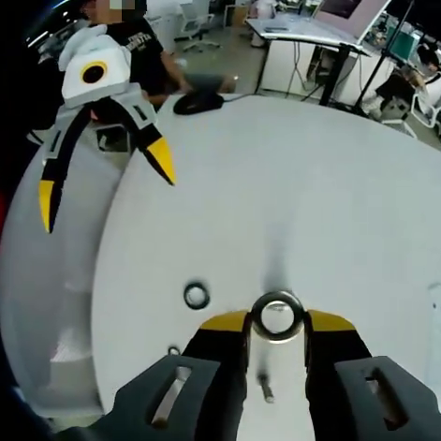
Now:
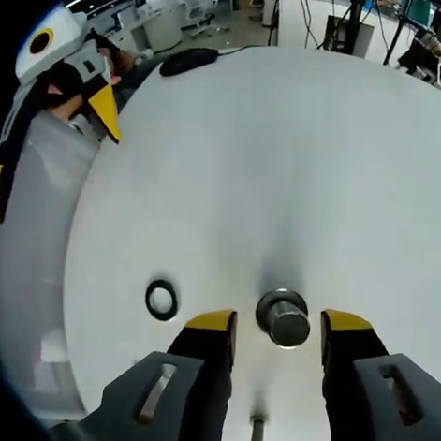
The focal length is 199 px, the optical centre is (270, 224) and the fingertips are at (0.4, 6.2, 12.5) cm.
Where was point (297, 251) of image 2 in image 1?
[288, 263]
